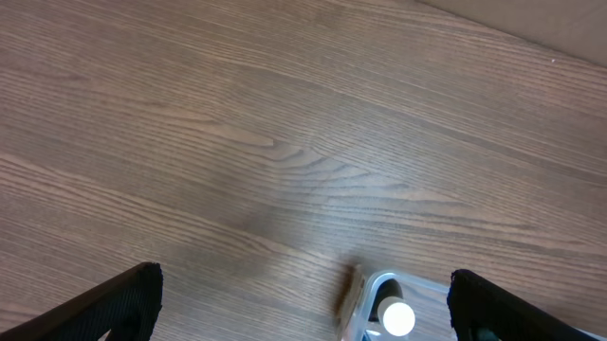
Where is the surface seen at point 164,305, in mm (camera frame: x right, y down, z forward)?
(-172, 163, 373)

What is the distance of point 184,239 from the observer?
381mm

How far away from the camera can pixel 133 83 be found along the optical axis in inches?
15.53

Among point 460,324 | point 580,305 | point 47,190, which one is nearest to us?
point 460,324

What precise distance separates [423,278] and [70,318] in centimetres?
40.9

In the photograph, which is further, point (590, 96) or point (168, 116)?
point (590, 96)

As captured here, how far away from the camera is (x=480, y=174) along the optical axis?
0.419m

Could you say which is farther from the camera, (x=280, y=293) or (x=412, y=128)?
(x=412, y=128)

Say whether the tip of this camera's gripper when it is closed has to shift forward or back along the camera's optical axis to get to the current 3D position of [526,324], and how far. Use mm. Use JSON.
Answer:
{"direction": "back", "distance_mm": 32}

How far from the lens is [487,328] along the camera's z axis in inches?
3.00

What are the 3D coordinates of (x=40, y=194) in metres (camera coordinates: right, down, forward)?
(-0.325, 0.028, 0.373)

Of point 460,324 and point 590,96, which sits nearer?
point 460,324

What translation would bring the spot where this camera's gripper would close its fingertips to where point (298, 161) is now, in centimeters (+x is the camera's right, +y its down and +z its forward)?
(-0.8, -4.7, 30.6)

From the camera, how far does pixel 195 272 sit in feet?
1.243

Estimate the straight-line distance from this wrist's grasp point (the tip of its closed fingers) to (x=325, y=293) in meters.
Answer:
0.318

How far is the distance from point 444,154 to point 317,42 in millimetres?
231

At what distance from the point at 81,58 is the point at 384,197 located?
1.420ft

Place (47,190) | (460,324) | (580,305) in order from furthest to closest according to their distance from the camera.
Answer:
1. (580,305)
2. (47,190)
3. (460,324)

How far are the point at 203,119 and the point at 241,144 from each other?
58mm

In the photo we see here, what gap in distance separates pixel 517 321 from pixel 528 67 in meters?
0.499

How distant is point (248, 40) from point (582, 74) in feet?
1.582

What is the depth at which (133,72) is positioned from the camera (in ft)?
1.299

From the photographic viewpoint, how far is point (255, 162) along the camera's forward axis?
1.302 ft

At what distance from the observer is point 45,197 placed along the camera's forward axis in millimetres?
374

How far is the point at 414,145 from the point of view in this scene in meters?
0.415

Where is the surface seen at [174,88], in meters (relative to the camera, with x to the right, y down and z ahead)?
(-0.170, -0.108, 0.398)

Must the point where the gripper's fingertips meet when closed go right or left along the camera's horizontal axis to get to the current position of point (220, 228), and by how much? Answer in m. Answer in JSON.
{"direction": "left", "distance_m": 0.105}
